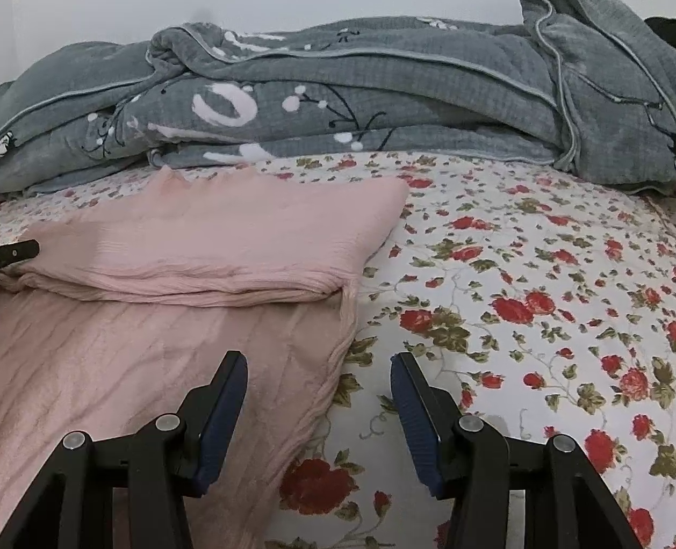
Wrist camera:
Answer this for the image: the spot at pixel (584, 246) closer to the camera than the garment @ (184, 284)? no
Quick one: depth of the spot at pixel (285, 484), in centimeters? 9.6 centimeters
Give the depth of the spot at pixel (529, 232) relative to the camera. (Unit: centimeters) 22.9 centimeters
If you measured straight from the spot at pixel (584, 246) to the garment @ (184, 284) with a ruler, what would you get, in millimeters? 292 millimeters
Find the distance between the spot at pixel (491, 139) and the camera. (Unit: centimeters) 36.5 centimeters
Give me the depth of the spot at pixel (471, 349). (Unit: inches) 5.4 inches
